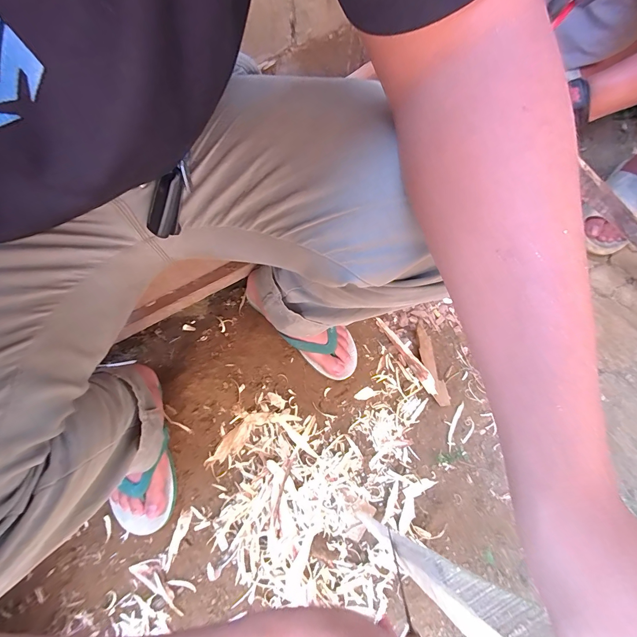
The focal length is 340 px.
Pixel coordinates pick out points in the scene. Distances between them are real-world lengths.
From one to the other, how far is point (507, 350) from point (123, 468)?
0.47 metres

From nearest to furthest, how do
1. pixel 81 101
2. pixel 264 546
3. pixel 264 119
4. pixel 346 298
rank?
pixel 81 101, pixel 264 119, pixel 346 298, pixel 264 546

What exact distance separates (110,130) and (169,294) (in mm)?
476

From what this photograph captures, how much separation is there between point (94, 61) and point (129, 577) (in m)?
0.63

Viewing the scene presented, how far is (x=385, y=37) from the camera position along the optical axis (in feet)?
0.64

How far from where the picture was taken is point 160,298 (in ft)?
2.09

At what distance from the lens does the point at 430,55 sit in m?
0.18

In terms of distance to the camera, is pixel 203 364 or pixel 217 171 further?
pixel 203 364

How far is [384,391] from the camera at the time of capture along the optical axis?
2.134 feet

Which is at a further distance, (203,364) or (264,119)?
(203,364)

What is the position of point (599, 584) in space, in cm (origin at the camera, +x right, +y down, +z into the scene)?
(10.0, 9.4, 11.9)

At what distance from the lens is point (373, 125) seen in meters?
0.28

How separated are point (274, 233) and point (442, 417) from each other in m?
0.50

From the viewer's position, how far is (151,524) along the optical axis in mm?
519

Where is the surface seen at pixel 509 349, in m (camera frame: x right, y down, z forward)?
(0.090, 0.015, 0.160)

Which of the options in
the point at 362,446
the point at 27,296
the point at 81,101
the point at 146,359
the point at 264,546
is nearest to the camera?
the point at 81,101

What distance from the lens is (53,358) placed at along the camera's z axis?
296 mm

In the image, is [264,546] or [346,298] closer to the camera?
[346,298]

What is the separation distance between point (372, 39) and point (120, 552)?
0.69 m

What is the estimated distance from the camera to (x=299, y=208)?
0.998ft

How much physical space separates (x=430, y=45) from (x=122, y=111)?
6.52 inches

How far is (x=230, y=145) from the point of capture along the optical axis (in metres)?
0.34

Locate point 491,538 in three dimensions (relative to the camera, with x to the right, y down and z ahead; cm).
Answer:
(30.0, 38.1, 58.1)
